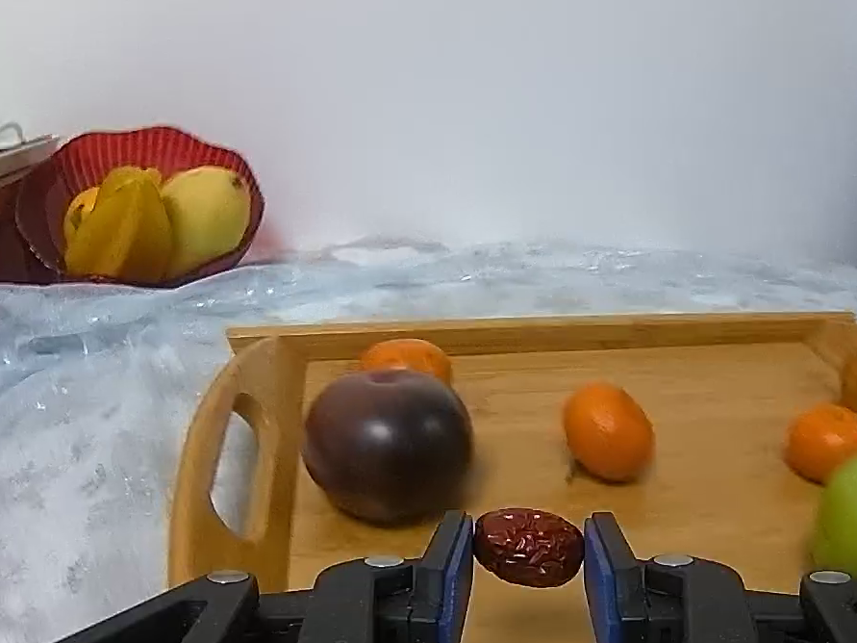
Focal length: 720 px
To set a cup down right next to the red bowl at 170,150, which side of the image should it go on, right or left?
Answer: left
With the camera held level facing south, which way from centre lies the small orange at 609,432, east or west?
Answer: west
If one sentence says the wooden tray at 720,385 is not left of centre and another says the wooden tray at 720,385 is not right of centre, which sentence is correct, the second or the first?
Answer: the first
